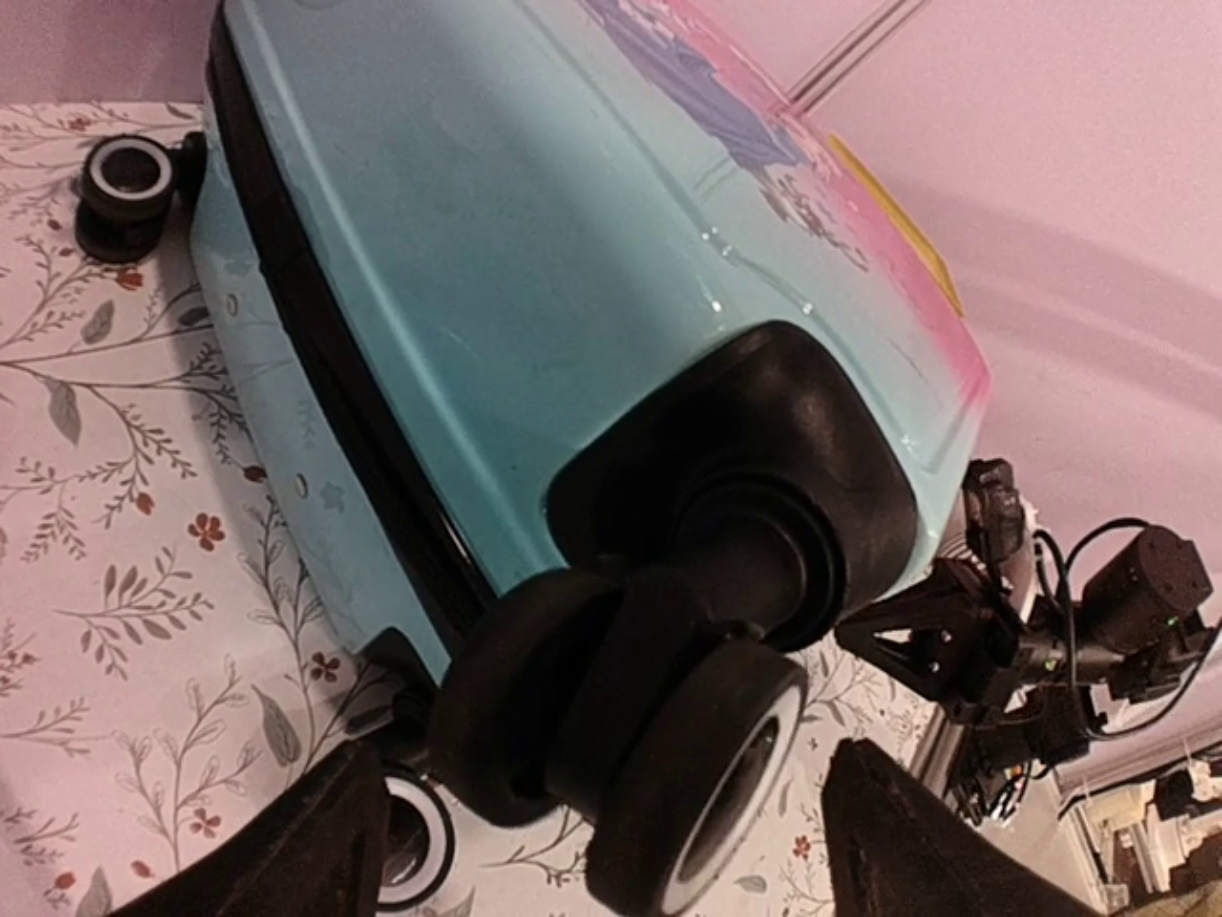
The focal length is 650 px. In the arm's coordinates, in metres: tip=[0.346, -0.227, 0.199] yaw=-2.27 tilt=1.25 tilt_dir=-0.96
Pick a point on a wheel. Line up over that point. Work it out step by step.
Wheel: at (694, 784)
Spot straight below the gripper: (607, 779)
Offset right in the image ≈ 0.006 m
Offset up in the image ≈ -0.003 m
Image right, in the arm's axes = (cos(yaw), sin(yaw)) = (cos(-2.27), sin(-2.27)) = (-0.644, -0.765)
Image up, in the arm's axes = (-sin(yaw), cos(yaw)) = (0.765, -0.644)
Move = offset right · image right + offset up · image up = 0.006 · (-0.644, -0.765) + (-0.003) · (0.765, -0.644) = (-0.006, -0.003) m
Goal = tip + move = (0.346, -0.227) + (-0.006, -0.003) = (0.340, -0.230) m
Distance to move = √((-0.006)² + (-0.003)²) = 0.007 m
Lined up to begin with (within 0.02 m)? 0.007 < 0.02, so yes
